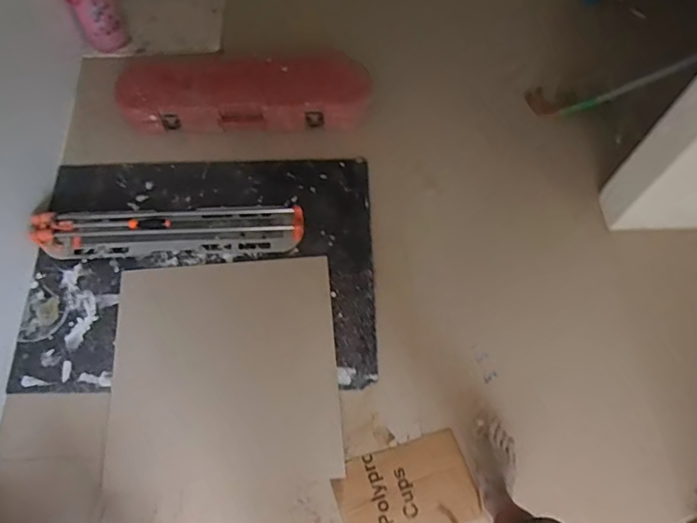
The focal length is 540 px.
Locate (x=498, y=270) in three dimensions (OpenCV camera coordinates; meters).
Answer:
(0.464, 0.027, 1.707)

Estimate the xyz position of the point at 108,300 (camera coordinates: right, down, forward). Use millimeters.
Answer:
(-673, 108, 1462)

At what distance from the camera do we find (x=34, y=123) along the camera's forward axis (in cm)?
156.8

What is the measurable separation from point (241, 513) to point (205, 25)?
155.5 cm

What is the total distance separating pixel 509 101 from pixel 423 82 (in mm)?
279

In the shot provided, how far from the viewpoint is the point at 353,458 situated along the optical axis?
1.317m

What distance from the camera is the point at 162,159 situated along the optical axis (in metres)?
1.642

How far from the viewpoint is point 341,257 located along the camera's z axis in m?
1.527

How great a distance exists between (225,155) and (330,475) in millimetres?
977

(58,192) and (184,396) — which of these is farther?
(58,192)

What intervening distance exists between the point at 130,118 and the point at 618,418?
1658mm

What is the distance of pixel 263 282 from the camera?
4.772 feet

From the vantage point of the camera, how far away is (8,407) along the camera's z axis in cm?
129.4

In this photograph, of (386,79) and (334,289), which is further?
(386,79)

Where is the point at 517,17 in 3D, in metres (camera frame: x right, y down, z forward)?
(0.576, -0.834, 1.879)

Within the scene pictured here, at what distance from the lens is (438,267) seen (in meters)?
1.738

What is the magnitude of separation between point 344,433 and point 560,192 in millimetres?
946

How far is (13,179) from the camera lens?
1471 millimetres

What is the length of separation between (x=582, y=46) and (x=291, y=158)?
1.038 meters

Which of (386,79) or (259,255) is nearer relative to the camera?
(259,255)

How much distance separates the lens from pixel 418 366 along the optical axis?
142.1 centimetres
